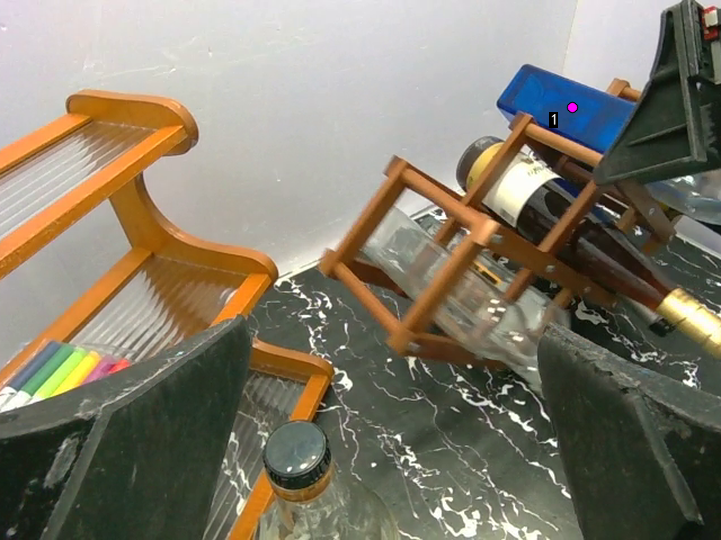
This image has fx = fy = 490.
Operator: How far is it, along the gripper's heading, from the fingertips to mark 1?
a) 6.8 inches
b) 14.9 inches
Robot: b)
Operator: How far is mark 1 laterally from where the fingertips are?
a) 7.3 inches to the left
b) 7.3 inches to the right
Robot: b)
